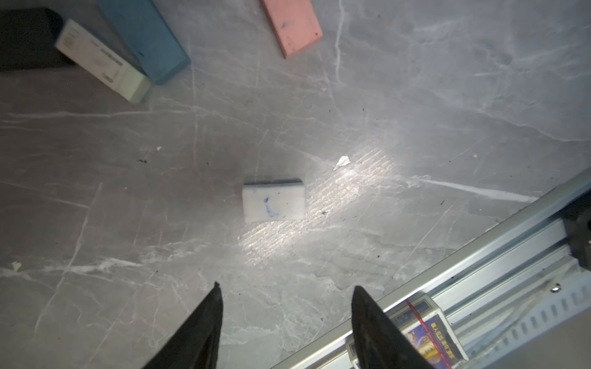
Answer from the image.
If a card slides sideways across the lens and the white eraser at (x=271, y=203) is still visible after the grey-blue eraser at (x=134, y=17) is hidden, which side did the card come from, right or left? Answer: left
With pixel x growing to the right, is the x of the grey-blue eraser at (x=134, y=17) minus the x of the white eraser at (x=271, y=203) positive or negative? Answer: negative
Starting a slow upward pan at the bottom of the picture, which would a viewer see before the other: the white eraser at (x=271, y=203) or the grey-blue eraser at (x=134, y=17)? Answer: the white eraser
